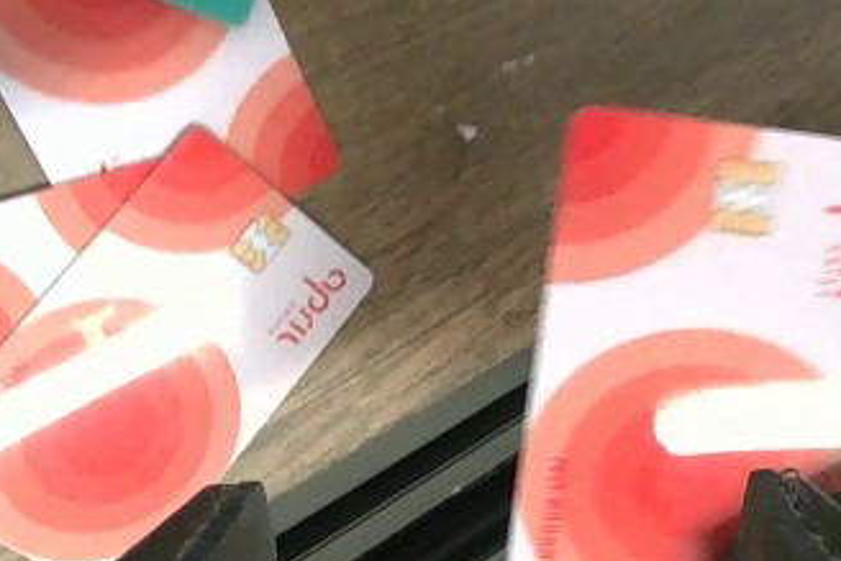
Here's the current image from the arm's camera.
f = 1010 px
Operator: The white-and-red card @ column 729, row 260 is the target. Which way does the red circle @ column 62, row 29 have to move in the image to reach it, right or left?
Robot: right
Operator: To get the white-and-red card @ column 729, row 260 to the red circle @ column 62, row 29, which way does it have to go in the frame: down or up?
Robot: up
